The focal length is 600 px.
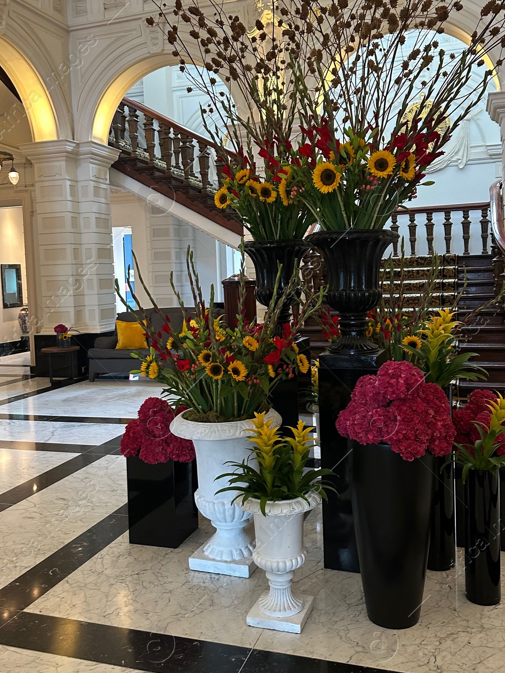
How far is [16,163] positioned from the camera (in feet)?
27.0

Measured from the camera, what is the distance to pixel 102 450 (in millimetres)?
3986

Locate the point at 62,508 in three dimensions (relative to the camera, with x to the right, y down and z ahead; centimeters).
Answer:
(-92, 82, 294)

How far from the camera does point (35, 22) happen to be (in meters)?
6.63

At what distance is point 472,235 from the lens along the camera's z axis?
9592 mm

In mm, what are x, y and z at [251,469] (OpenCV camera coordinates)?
(-1, 401, 1830)

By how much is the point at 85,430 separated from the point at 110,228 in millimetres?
3864

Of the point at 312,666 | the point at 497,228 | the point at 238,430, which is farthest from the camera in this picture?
the point at 497,228

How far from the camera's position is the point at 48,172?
7.25 meters

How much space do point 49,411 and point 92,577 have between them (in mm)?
3471

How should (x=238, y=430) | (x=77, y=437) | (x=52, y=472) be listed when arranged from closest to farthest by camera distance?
(x=238, y=430) → (x=52, y=472) → (x=77, y=437)

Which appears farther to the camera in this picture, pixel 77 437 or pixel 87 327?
pixel 87 327

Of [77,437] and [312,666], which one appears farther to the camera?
[77,437]

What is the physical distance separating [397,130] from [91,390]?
5651 mm

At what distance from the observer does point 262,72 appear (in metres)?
1.70

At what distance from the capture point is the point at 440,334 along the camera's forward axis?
75.1 inches

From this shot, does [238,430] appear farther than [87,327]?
No

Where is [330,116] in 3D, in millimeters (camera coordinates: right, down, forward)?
(218, -613, 1630)

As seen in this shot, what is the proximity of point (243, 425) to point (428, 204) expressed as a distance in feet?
29.9

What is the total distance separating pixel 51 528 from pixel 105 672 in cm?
115

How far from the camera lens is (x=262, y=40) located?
5.87 feet

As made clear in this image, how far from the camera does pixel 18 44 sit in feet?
20.9

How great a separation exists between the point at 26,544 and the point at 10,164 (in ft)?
23.0
